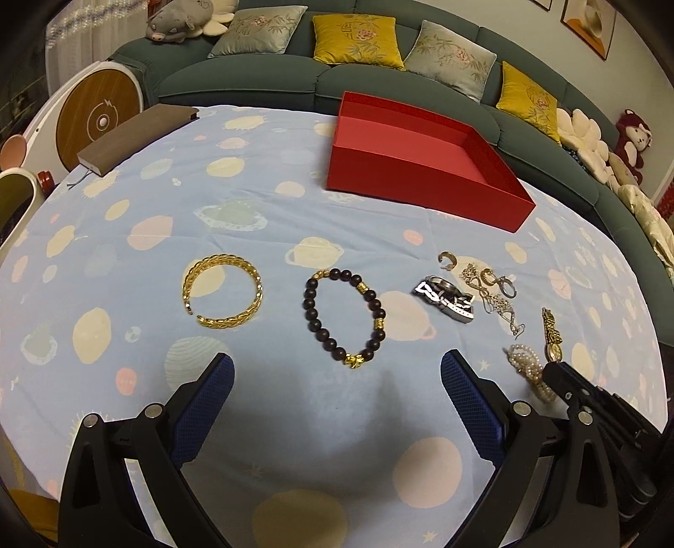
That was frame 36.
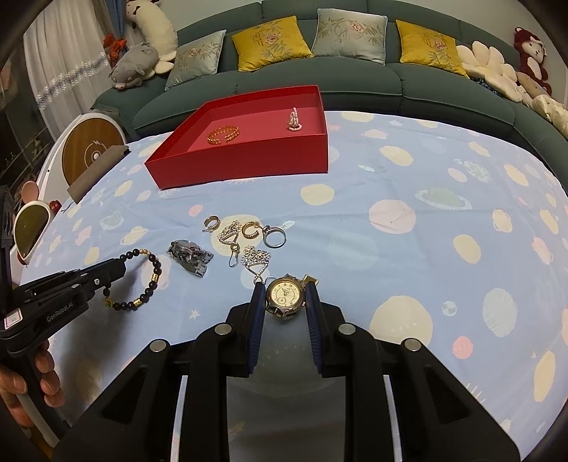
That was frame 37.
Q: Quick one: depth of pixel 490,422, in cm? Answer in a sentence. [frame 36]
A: The depth of pixel 490,422 is 6.4 centimetres.
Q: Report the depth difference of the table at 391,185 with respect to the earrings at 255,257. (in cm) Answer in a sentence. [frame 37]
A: The difference in camera distance, the table at 391,185 minus the earrings at 255,257, is 3.2 centimetres.
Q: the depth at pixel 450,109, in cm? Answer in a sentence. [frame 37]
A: The depth of pixel 450,109 is 60.8 centimetres.
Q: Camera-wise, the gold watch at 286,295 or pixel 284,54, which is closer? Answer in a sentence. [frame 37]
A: Out of the gold watch at 286,295 and pixel 284,54, closest to the camera is the gold watch at 286,295.
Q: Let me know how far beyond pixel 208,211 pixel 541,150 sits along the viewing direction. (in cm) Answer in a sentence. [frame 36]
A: Taking pixel 208,211 as the reference, pixel 541,150 is farther away by 51.9 centimetres.
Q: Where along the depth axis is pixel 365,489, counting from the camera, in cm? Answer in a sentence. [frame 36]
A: The estimated depth of pixel 365,489 from the camera is 11.1 centimetres.
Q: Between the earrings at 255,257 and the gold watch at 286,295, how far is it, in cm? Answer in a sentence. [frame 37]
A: The vector from the gold watch at 286,295 to the earrings at 255,257 has a length of 7.2 centimetres.
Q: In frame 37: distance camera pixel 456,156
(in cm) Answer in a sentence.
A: From the lens, pixel 456,156 is about 23.7 centimetres away.
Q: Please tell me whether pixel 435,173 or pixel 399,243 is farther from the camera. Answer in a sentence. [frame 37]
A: Of pixel 435,173 and pixel 399,243, the more remote from the camera is pixel 435,173.
